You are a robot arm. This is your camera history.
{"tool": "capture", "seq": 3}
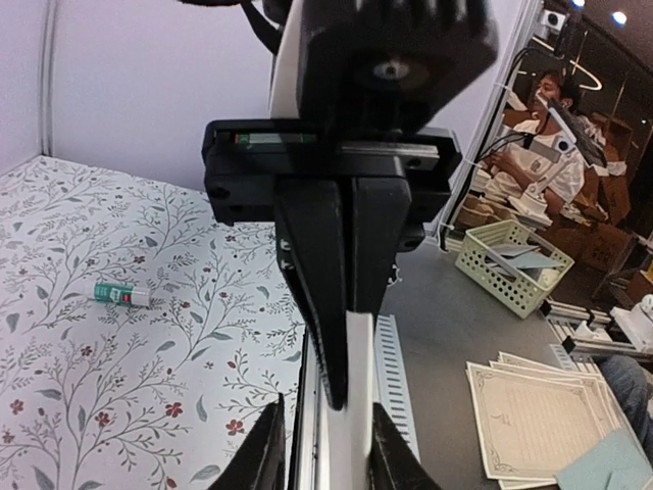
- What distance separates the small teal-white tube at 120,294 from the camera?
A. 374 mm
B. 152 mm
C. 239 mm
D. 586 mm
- A.
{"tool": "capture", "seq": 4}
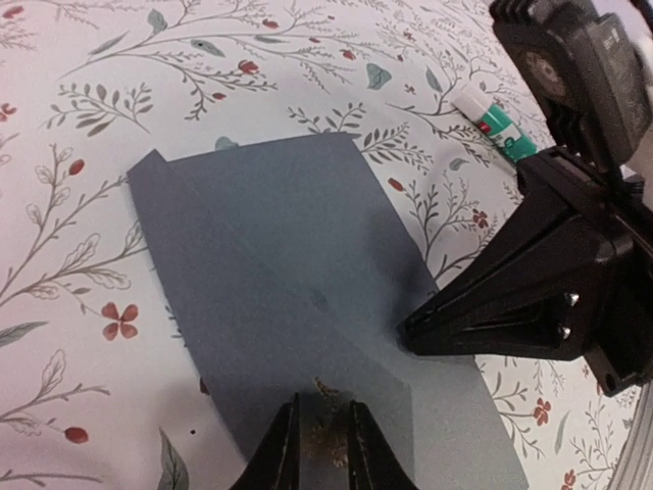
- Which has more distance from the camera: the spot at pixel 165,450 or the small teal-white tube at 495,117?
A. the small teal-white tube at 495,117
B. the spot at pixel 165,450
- A.
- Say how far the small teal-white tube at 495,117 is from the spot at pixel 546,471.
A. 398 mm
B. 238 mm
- B.
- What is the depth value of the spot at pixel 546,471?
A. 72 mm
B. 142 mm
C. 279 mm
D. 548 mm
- B.
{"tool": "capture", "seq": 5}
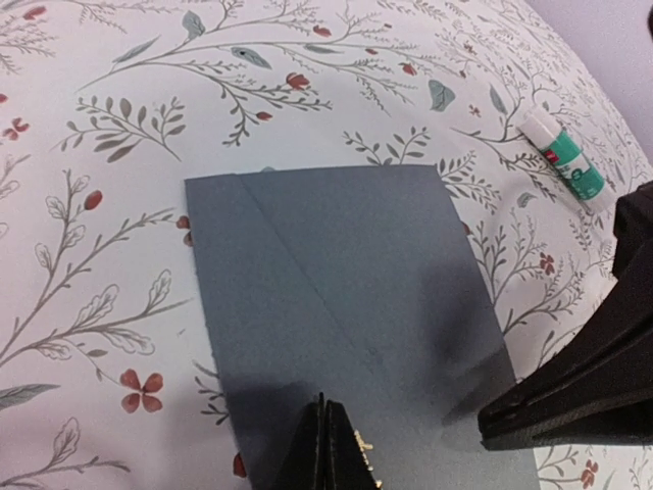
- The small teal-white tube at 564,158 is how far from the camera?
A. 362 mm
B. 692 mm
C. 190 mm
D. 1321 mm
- C.
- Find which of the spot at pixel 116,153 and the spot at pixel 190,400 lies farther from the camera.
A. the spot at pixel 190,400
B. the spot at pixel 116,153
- B.
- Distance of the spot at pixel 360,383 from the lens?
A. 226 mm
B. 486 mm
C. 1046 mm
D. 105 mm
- D.
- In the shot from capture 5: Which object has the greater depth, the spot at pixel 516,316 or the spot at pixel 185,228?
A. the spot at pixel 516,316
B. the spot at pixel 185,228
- A.
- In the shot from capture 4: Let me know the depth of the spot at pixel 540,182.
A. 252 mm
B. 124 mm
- B.
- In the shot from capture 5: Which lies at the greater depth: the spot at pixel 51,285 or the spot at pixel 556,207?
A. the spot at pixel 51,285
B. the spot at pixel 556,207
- B.
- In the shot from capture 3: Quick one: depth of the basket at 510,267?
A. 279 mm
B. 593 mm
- B.
